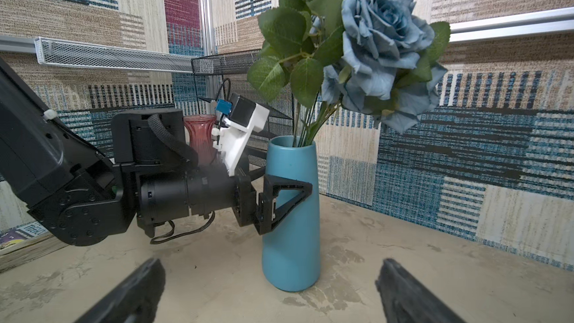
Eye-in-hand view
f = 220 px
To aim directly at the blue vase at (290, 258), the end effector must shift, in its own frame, down.
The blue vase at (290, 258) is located 25 cm from the end effector's fingertips.
